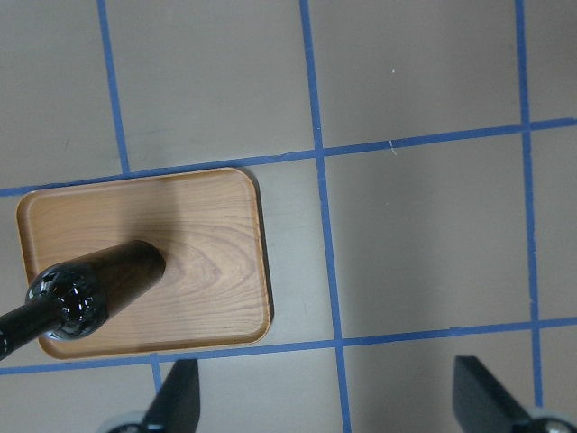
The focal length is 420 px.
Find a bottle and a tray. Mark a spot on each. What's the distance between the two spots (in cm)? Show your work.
Bottle: at (99, 289), depth ≈ 38.2 cm
Tray: at (216, 261), depth ≈ 52.7 cm
Offset across the image ≈ 8.2 cm
Depth offset = 52.7 - 38.2 = 14.5 cm
Straight-line distance = √(offset across the image² + depth offset²) = √(8.2² + 14.5²) = 16.7 cm
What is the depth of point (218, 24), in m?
0.496
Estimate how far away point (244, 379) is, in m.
0.544
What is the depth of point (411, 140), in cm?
49.7
